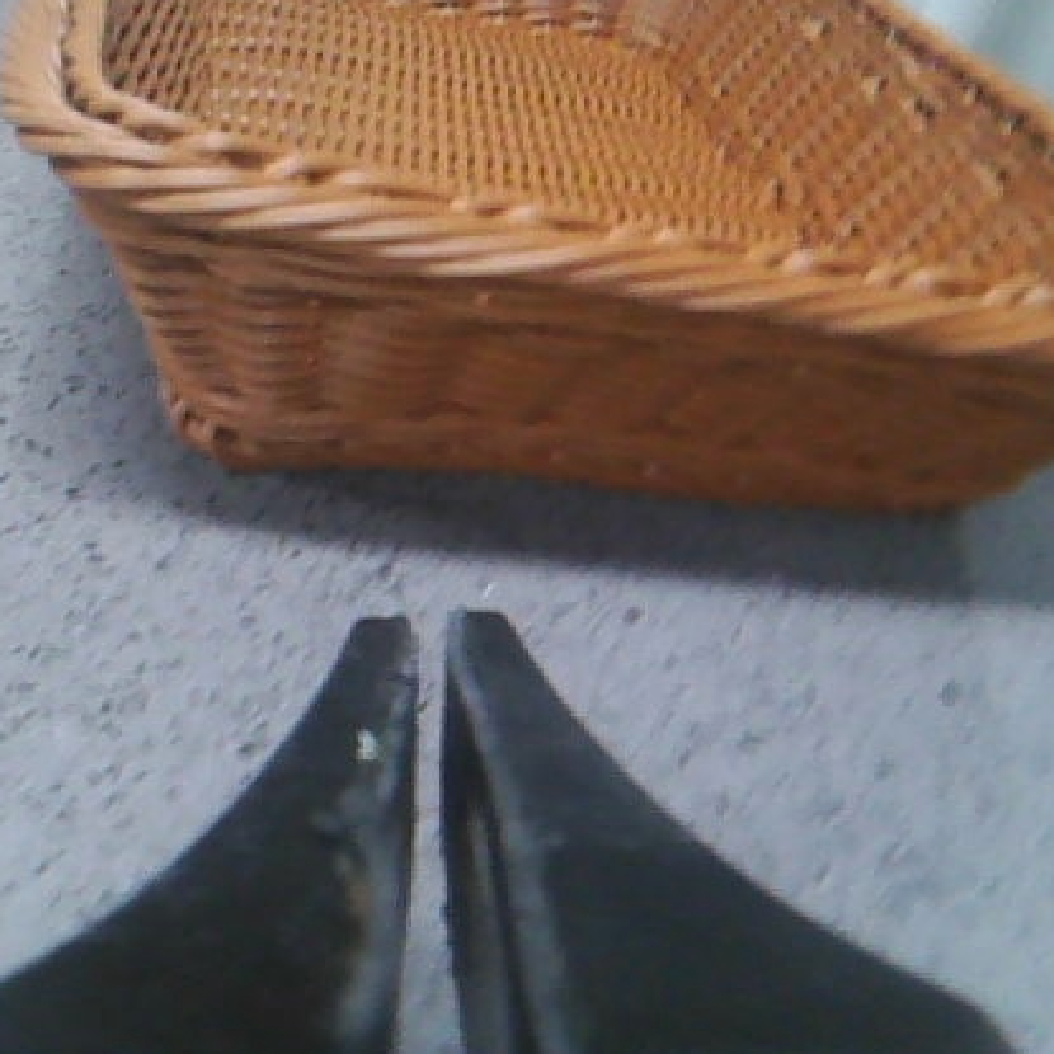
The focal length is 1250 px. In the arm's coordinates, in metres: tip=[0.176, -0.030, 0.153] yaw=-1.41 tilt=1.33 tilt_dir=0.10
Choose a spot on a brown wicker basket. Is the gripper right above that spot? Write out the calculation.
Brown wicker basket: at (631, 336)
Where the gripper would land: (309, 1030)
Offset right in the picture ≈ 0.033 m
Offset up in the picture ≈ 0.087 m
Picture right, in the arm's axes = (cos(yaw), sin(yaw)) = (cos(-1.41), sin(-1.41)) = (0.160, -0.987)
Picture up, in the arm's axes = (-sin(yaw), cos(yaw)) = (0.987, 0.160)
Move = offset right × picture right + offset up × picture up = 0.033 × (0.160, -0.987) + 0.087 × (0.987, 0.160) = (0.091, -0.019) m
Goal = tip + move = (0.176, -0.030) + (0.091, -0.019) = (0.267, -0.049) m
Length of the move = √(0.091² + (-0.019)²) = 0.093 m
Lined up (within 0.02 m)? 0.093 ≥ 0.02, so no
